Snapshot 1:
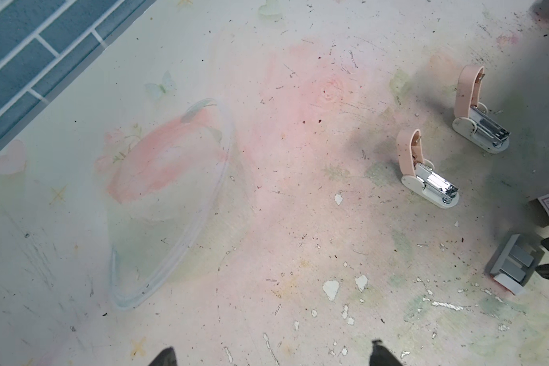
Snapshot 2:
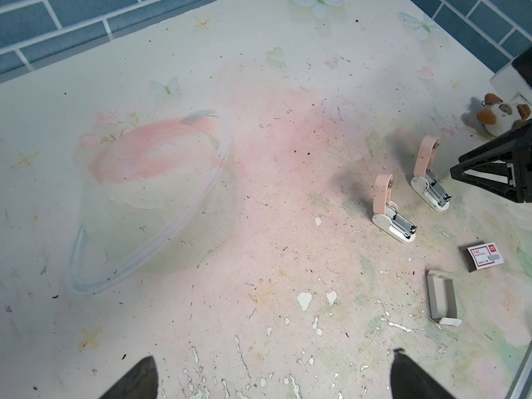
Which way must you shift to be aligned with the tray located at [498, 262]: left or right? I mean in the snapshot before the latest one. It's right for the tray located at [498, 262].
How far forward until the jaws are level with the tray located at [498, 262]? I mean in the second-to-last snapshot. About 175 mm, forward only.
